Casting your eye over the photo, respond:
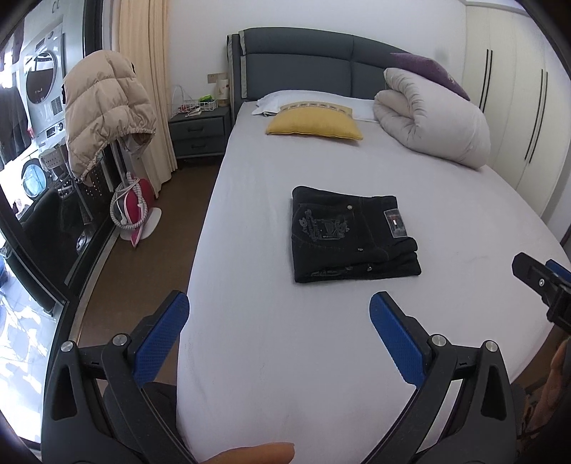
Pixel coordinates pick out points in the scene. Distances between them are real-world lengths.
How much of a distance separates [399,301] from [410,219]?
0.274 meters

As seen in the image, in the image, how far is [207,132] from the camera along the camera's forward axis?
1.582m

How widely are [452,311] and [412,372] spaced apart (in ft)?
1.256

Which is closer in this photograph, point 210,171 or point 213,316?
point 213,316

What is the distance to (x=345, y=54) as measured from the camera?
137.4cm

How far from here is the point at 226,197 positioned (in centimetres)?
56.3

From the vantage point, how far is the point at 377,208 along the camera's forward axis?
470 millimetres

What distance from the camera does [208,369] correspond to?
25.1cm

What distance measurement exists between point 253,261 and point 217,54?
194.6 centimetres

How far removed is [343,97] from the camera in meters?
1.436

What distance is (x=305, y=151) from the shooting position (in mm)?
809

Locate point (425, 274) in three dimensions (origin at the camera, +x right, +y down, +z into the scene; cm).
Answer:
(30.2, 8.8, 37.3)

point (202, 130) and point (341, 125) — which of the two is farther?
point (202, 130)

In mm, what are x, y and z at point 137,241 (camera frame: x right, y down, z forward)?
(-823, 57, 1111)

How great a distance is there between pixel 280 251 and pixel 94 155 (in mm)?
986

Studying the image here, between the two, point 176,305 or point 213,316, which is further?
point 213,316

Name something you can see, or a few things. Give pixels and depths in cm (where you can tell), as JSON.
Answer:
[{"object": "purple cushion", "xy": [428, 70], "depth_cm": 74.3}, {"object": "beige jacket", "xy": [104, 106]}, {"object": "rolled white duvet", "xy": [432, 118], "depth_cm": 75.0}, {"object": "white bed sheet", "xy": [285, 338], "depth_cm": 29.2}, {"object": "red iron", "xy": [133, 211], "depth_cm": 107.3}, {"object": "yellow pillow", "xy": [314, 123], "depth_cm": 89.5}]

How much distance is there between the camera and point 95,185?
1.144 meters
